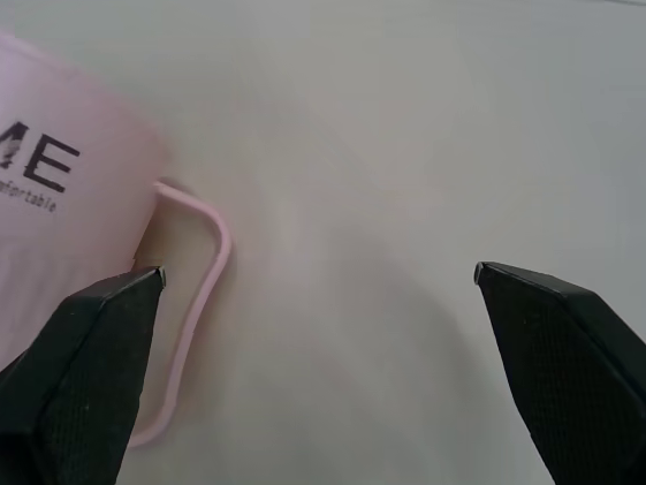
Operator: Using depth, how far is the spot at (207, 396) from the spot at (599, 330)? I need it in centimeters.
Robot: 11.2
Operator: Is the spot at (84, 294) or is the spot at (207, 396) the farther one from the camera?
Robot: spot at (207, 396)
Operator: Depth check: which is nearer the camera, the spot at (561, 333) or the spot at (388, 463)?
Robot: spot at (561, 333)
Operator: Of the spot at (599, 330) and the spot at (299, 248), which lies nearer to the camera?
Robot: spot at (599, 330)
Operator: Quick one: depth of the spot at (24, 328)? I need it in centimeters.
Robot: 10.6
